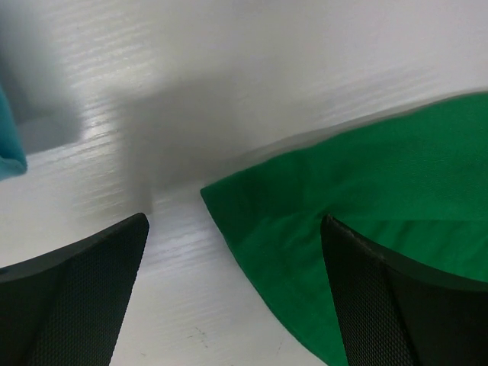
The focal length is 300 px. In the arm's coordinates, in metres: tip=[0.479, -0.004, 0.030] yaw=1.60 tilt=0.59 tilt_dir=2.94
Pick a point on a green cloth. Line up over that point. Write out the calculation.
Green cloth: pixel (404, 178)
Going straight down, the gripper lands at: (229, 211)
Error right in the image ~ 0.096 m
Error up in the image ~ 0.015 m
Image right, in the arm's axes = (cos(yaw), sin(yaw)) = (cos(1.60), sin(1.60)) = (-0.029, 1.000)
Image up, in the arm's axes = (-sin(yaw), cos(yaw)) = (-1.000, -0.029)
Move = error right * image right + error up * image up = 0.096 * (-0.029, 1.000) + 0.015 * (-1.000, -0.029) = (-0.018, 0.096) m
Target = tip + move = (0.479, -0.004) + (-0.018, 0.096) = (0.461, 0.092) m
Distance to move = sqrt((-0.018)**2 + 0.096**2) = 0.098 m
Lined up before the move (within 0.02 m)? 0.098 >= 0.02, so no
